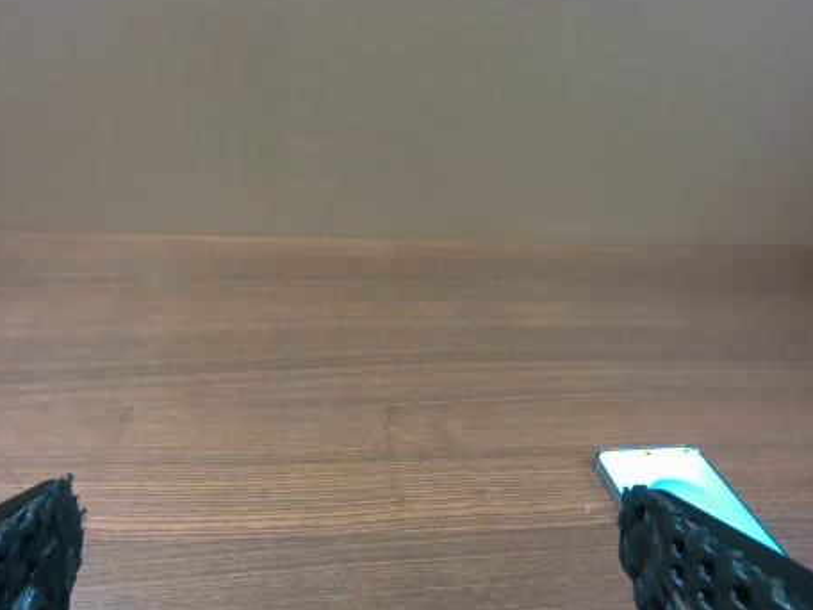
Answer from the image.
L/R offset from the gripper to the phone seen at [673, 469]: Right 7in.
jaw tips to the phone seen at [673, 469] forward along the gripper's axis: 8in.
